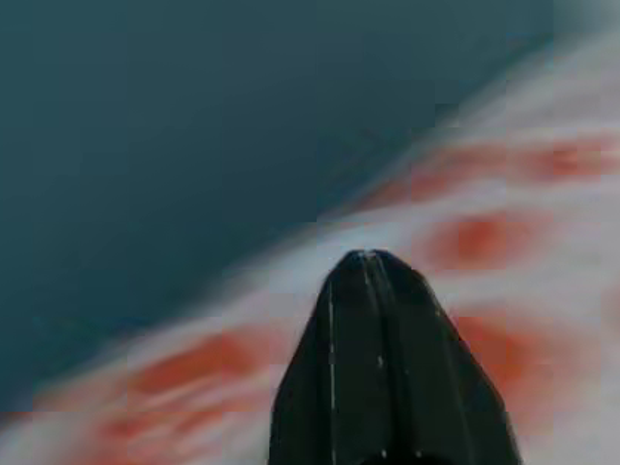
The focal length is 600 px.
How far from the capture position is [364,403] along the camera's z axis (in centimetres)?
7.1

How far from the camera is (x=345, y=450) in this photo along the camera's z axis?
0.217 ft

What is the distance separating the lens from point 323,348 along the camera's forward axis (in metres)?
0.078

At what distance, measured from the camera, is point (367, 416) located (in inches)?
2.74

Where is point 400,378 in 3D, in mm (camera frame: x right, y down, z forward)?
(11, 17, 73)

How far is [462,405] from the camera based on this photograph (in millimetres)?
72

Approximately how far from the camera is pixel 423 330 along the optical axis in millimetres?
79

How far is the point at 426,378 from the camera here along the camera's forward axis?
73 mm

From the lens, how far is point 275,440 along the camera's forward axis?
73 mm

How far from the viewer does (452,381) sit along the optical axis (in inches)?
2.89
